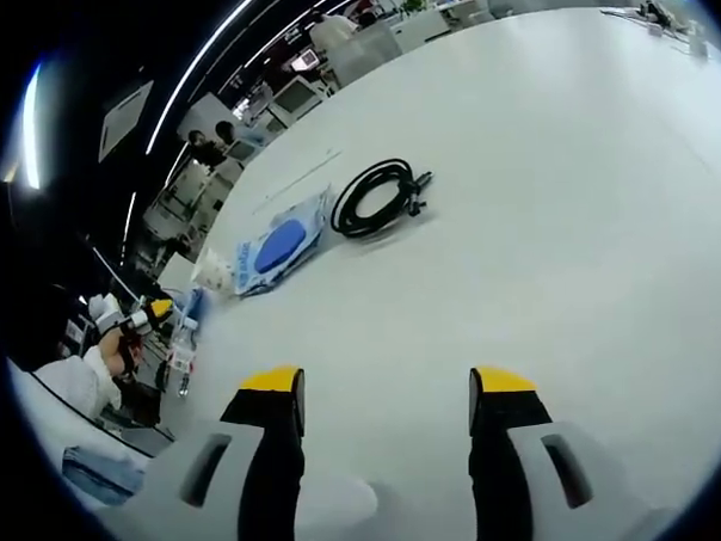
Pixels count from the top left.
### Depth estimate for the spot at pixel (523, 367), please. [inches] Just the number.
4.7

### closer one? the spot at pixel (270, 303) / the spot at pixel (553, 360)
spot at pixel (553, 360)

### Who's farther from the camera here, the spot at pixel (282, 53) or the spot at pixel (498, 376)?
spot at pixel (282, 53)

### Where along the depth axis is the spot at pixel (457, 252), counting from the camera in inches? Just the number.
7.3

### Where along the depth axis is the spot at pixel (524, 405), counting from the camera in inches? Just the number.
2.6

### Any idea how far the spot at pixel (524, 405) is from the spot at pixel (282, 53) in inches? Just the number.
144.7

